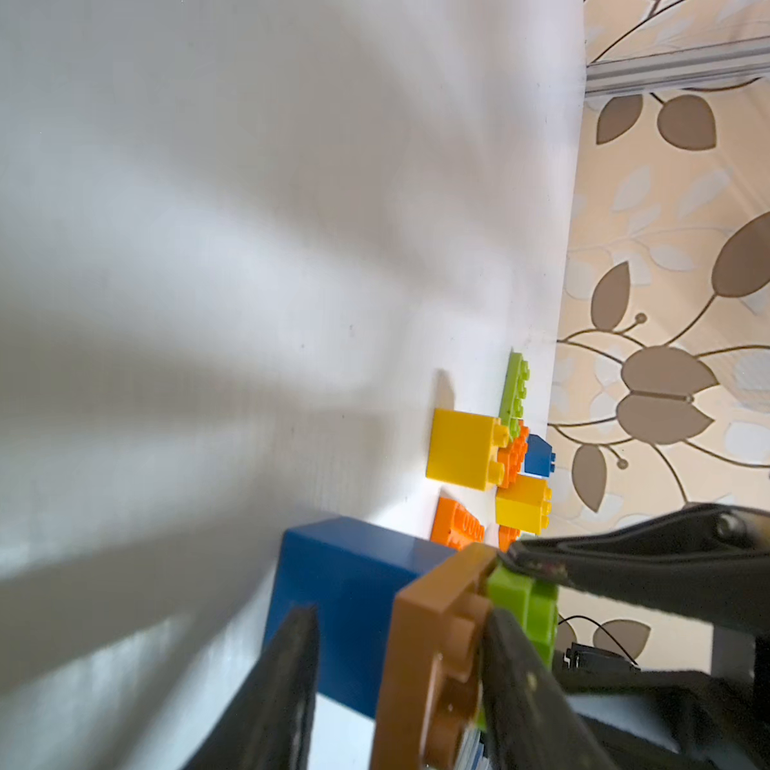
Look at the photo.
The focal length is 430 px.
The brown brick at 430,670 sits 6.9 centimetres from the camera.
The sideways correction needed to align the end effector with the brown brick at 430,670 is 0.4 centimetres right.
